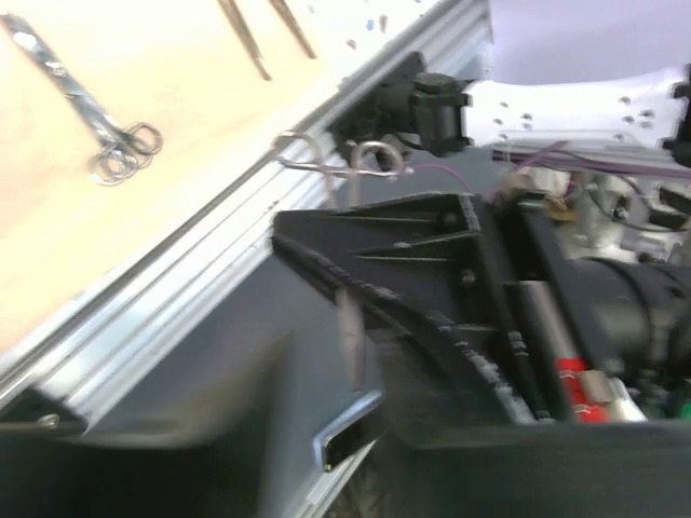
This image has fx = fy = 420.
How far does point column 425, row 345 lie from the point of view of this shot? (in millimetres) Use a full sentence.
The distance from the camera to point column 425, row 345 is 123 mm.

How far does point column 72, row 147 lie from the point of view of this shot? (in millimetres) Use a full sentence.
The distance from the camera to point column 72, row 147 is 339 mm.

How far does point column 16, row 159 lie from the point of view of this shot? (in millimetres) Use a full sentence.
The distance from the camera to point column 16, row 159 is 315 mm.

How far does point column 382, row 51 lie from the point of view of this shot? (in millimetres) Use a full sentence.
The distance from the camera to point column 382, row 51 is 564 mm.

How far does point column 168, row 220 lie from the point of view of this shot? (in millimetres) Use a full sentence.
The distance from the camera to point column 168, row 220 is 415 mm.

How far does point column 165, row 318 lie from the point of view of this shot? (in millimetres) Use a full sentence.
The distance from the camera to point column 165, row 318 is 441 mm.

